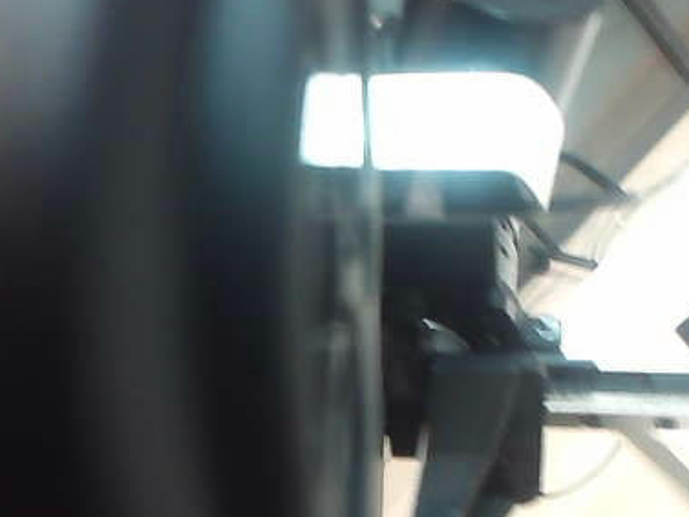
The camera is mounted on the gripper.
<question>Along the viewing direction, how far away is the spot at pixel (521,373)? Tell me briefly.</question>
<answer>21.1 cm from the camera.</answer>
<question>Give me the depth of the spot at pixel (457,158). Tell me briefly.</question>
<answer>That's 19.1 cm.</answer>
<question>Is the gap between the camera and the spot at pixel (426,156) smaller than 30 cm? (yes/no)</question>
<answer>Yes</answer>
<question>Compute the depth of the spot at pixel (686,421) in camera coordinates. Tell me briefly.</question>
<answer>Estimated at 23.3 cm.</answer>
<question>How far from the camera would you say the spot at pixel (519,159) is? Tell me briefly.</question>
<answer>Looks like 18.9 cm.</answer>
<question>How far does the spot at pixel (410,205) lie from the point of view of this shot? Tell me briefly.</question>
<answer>Close to 20.3 cm.</answer>
